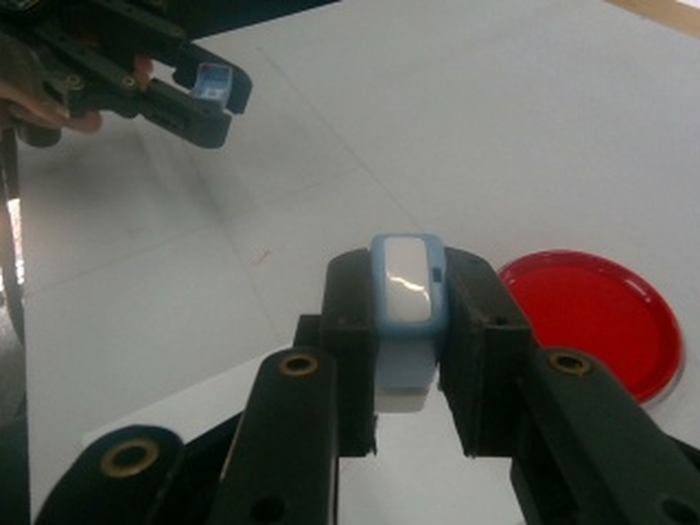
In this picture, how far from the camera is the blue-and-white block @ (403, 313)? In centimetres, please. Just the number.
8.7
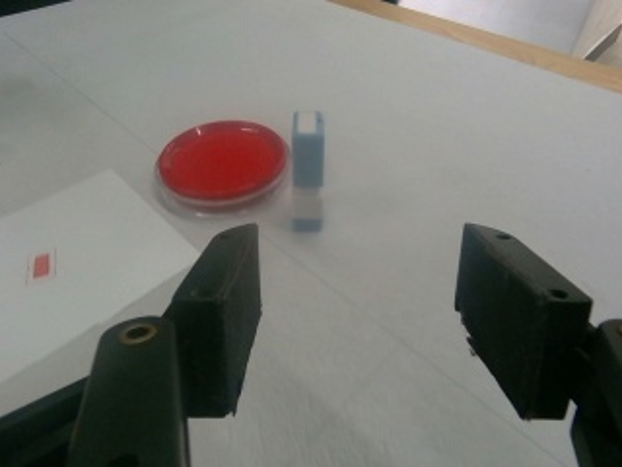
In this picture, how far from the camera is point (39, 374)? In centimetres, please. Just the number.
17.5
